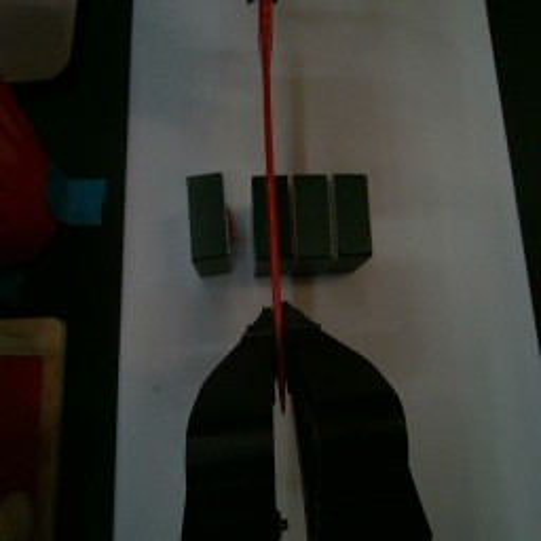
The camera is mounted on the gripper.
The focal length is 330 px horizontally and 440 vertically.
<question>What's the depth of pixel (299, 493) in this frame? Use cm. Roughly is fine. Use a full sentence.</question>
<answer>Looking through the camera, pixel (299, 493) is about 17 centimetres away.</answer>
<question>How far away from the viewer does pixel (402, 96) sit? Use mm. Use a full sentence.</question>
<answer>The z-distance from the camera to pixel (402, 96) is 212 millimetres.</answer>
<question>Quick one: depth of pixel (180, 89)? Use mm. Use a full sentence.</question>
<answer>Seen from the camera, pixel (180, 89) lies at a depth of 207 millimetres.</answer>
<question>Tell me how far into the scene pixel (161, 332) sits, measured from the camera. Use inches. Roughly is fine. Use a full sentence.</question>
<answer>The depth of pixel (161, 332) is 7 inches.</answer>
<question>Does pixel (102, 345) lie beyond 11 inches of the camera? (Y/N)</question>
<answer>N</answer>
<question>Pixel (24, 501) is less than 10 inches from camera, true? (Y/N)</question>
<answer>Y</answer>
